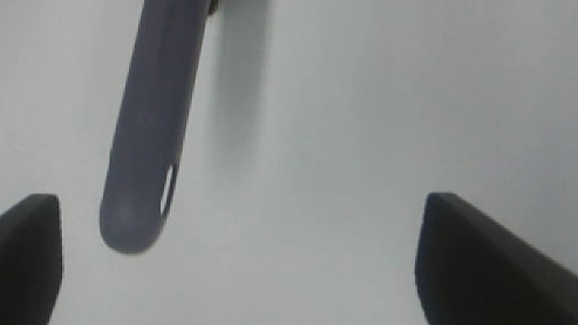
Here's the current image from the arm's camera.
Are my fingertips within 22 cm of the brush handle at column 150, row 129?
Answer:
yes
